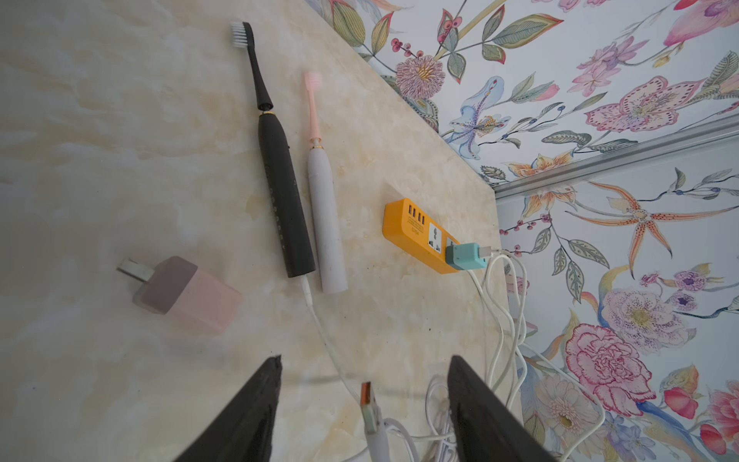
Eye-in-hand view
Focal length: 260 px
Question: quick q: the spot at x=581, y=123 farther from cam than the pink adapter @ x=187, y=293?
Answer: yes

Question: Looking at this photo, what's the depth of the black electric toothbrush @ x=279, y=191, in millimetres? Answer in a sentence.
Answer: Along the camera's viewing axis, the black electric toothbrush @ x=279, y=191 is 218 millimetres out.

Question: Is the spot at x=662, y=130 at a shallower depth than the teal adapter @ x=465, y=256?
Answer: no

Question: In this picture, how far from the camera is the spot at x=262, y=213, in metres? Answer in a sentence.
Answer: The range from the camera to the spot at x=262, y=213 is 0.22 metres.

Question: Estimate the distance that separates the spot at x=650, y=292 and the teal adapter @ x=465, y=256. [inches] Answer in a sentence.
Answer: The segment joining the spot at x=650, y=292 and the teal adapter @ x=465, y=256 has a length of 19 inches.

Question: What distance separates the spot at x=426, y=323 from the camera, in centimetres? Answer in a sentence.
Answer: The estimated depth of the spot at x=426, y=323 from the camera is 37 centimetres.

